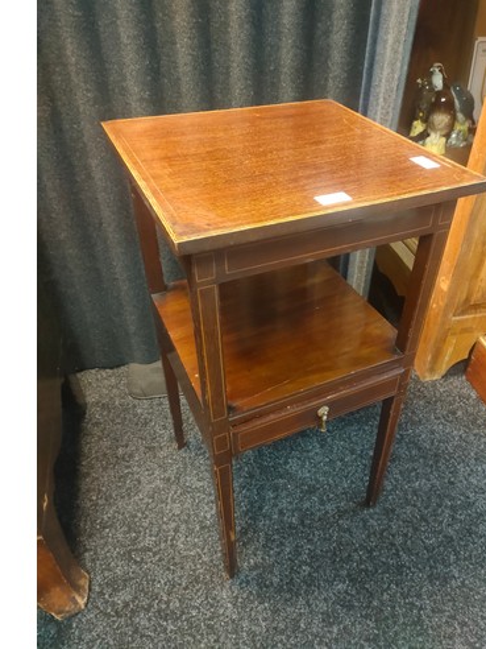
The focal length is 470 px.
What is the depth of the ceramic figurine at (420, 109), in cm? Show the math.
Opposite edges: (429, 69), (418, 140)
True size ≈ 19.3 cm
Size in the image = sqrt((429 - 418)^2 + (140 - 69)^2) = 72 px
Distance from the camera = focal length * true size / size in the image = 470 * 19.3 / 72 = 126.0 cm
